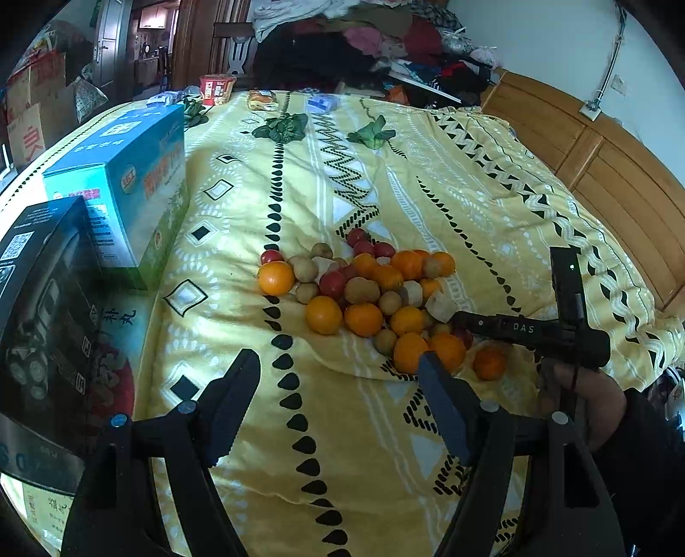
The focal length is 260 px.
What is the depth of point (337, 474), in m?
0.156
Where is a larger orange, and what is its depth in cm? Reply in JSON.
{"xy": [277, 277], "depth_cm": 25.1}
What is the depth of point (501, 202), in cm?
54.1
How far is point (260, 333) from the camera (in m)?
0.206
